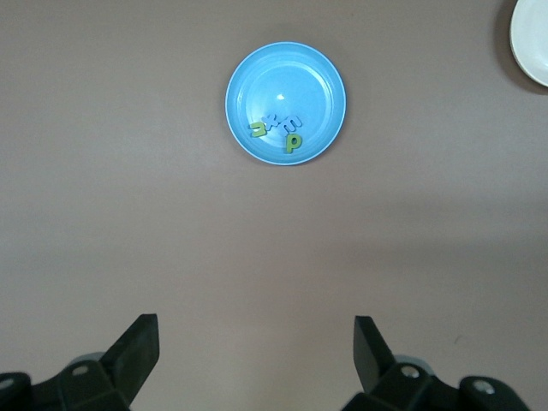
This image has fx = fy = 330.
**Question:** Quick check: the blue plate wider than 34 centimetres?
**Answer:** No.

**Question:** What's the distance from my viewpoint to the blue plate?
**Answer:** 56.6 centimetres.

